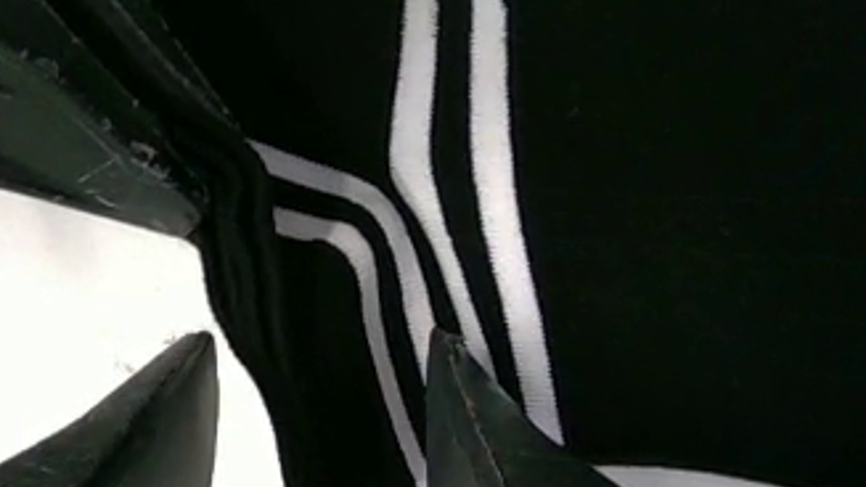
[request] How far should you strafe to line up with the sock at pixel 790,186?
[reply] right: 5.9 centimetres
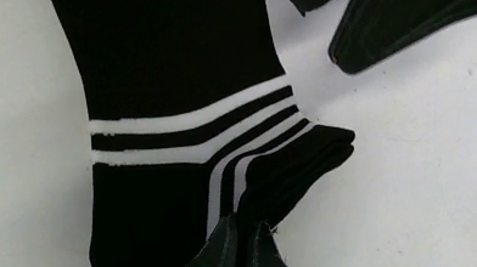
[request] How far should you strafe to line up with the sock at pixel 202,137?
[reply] left: 1.8 centimetres
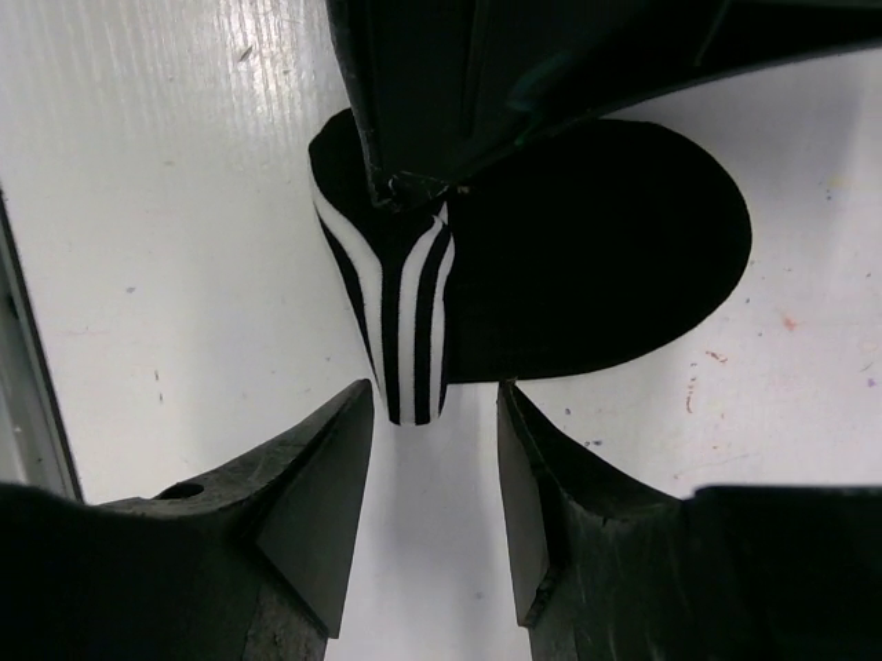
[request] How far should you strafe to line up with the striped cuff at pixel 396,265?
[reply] left: 1.0 centimetres
